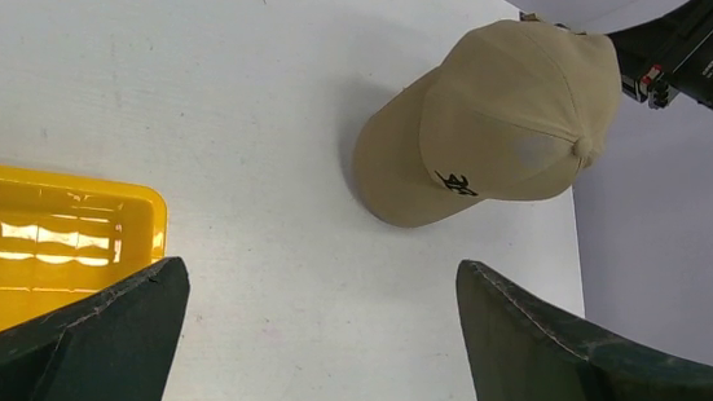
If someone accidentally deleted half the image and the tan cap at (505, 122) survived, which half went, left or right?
Left.
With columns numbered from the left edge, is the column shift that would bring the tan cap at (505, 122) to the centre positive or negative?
Negative.
